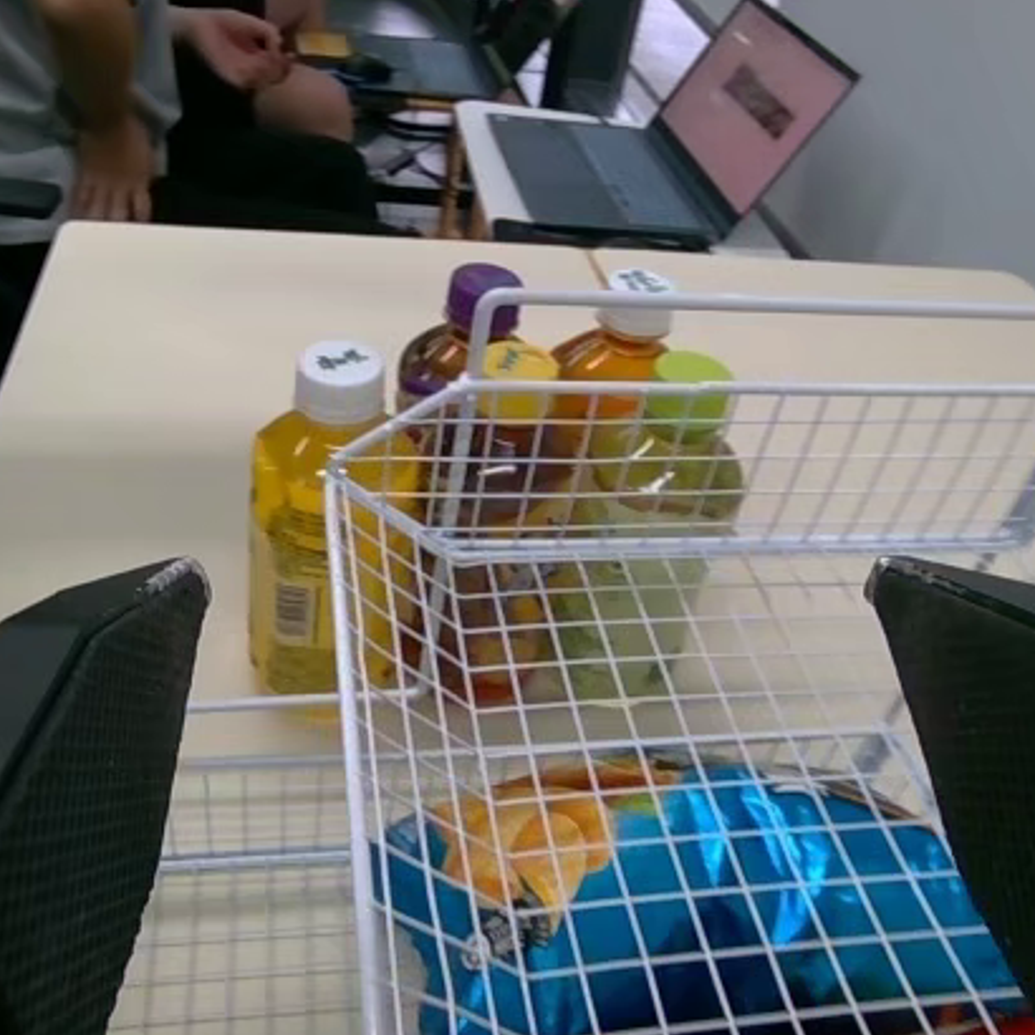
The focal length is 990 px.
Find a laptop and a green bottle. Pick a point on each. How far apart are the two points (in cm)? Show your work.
Laptop: pixel (677, 177), depth ~ 114.0 cm
Green bottle: pixel (665, 473), depth ~ 35.9 cm
Offset across the image ~ 39.9 cm
Depth offset = 114.0 - 35.9 = 78.1 cm
Total distance = sqrt(offset across the image**2 + depth offset**2) = sqrt(39.9**2 + 78.1**2) = 87.7 cm
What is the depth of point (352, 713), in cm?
18.9
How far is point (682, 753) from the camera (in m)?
0.30
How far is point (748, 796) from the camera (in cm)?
28.0
